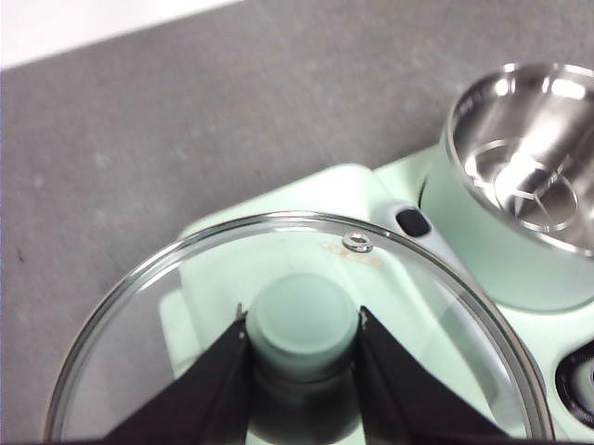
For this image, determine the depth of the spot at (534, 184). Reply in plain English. The z-distance from the camera to the spot at (534, 184) is 14 inches.
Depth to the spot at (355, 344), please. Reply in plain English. From the lens, the spot at (355, 344) is about 4 inches away.
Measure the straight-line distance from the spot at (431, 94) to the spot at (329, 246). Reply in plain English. distance from the spot at (431, 94) to the spot at (329, 246) is roughly 15 inches
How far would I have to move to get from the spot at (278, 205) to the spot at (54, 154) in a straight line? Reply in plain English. Measured point to point, the spot at (278, 205) and the spot at (54, 154) are 11 inches apart.
